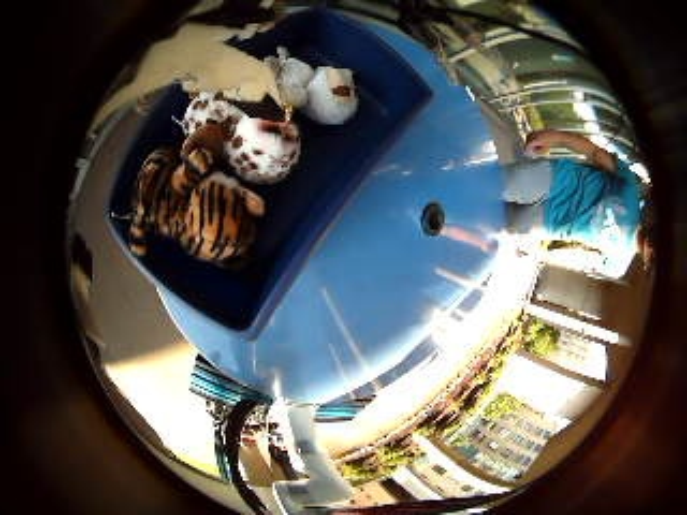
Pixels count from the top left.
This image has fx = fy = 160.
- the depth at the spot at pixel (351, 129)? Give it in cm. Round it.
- About 22 centimetres.
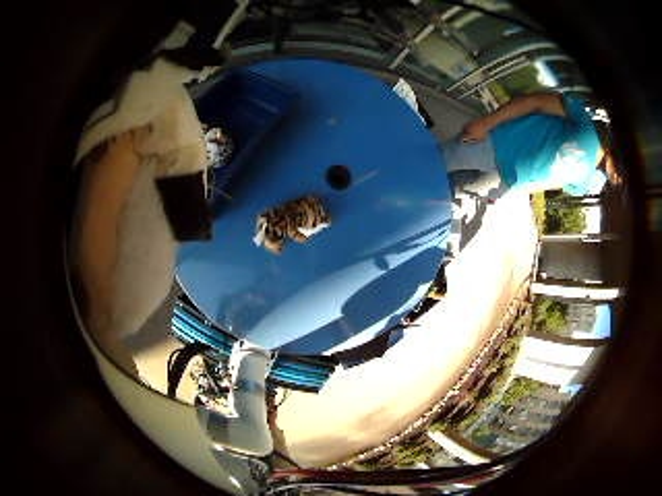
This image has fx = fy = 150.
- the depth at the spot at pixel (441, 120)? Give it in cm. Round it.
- About 168 centimetres.
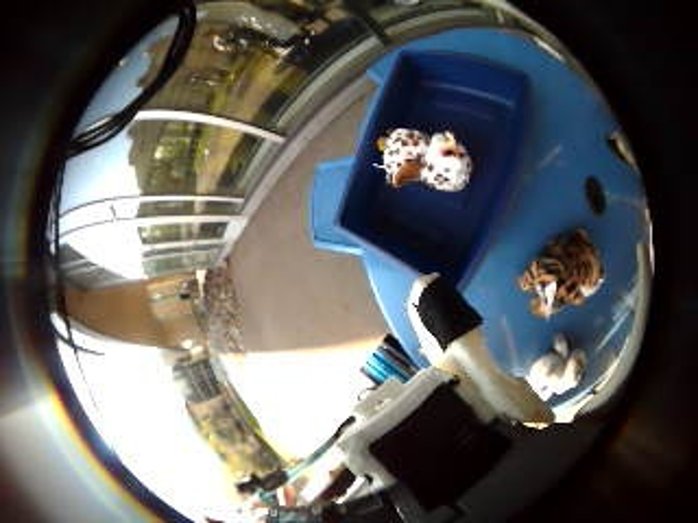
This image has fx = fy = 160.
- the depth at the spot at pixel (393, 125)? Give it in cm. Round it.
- About 25 centimetres.
